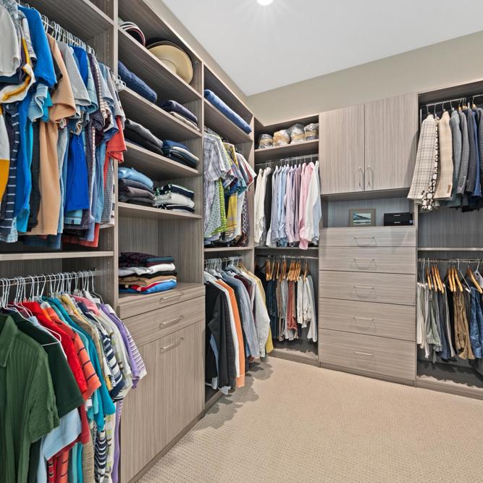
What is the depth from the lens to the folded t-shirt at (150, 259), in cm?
147.5
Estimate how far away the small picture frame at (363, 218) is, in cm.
233.7
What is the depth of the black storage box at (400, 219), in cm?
223.8
